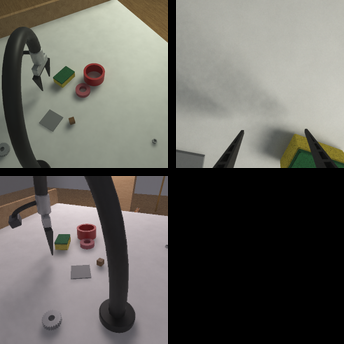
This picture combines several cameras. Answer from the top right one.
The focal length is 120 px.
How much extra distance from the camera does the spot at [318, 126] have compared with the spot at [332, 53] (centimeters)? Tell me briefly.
2.6 centimetres farther.

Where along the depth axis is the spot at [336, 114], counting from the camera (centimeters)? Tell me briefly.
About 15.7 centimetres.

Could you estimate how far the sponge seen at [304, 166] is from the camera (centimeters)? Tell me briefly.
Roughly 14.0 centimetres from the viewpoint.

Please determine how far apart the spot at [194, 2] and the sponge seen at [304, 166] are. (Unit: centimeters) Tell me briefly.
I get 23.3 centimetres.

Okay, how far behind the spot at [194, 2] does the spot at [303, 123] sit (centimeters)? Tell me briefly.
Close to 2.3 centimetres.

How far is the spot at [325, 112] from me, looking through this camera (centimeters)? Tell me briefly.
Around 15.8 centimetres.

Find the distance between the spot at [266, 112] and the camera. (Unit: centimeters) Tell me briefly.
Maybe 16.7 centimetres.

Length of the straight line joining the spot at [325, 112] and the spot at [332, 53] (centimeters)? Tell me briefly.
The distance is about 8.4 centimetres.

